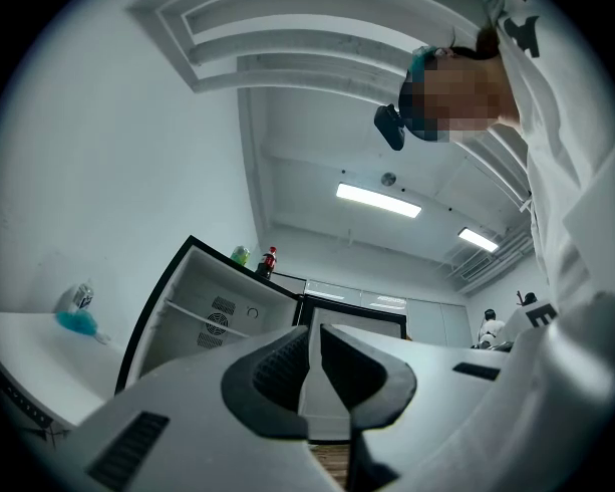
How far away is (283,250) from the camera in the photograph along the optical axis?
3.025 metres

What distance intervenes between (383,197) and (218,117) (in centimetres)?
189.3

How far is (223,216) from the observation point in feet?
4.298

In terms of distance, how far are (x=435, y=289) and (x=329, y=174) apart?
3.443 meters

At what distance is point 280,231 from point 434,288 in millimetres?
3800

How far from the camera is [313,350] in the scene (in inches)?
15.31

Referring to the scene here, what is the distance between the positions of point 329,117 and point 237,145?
1.181 metres

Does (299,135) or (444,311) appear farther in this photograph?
(444,311)

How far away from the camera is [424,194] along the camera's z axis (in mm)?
1996

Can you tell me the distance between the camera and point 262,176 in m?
2.206

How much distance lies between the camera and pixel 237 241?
1.680 metres

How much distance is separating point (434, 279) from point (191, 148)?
4600mm

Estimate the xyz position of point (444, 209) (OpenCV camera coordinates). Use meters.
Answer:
(2.437, -0.661, 2.087)

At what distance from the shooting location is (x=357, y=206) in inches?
100.17

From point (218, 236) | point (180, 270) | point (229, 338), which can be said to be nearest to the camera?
point (180, 270)

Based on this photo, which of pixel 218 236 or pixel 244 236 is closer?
pixel 218 236

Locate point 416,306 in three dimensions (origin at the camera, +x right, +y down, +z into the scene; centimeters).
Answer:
(228.7, 127.2, 261.8)

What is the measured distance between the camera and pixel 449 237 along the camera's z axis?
8.139 ft

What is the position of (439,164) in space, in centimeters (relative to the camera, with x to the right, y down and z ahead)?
(187.6, -117.5, 157.3)

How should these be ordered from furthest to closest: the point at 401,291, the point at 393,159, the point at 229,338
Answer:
the point at 401,291 → the point at 393,159 → the point at 229,338

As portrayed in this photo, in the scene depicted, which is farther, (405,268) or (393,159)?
(405,268)

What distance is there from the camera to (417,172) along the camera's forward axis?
1779 millimetres

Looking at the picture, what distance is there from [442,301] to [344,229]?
288.7 centimetres
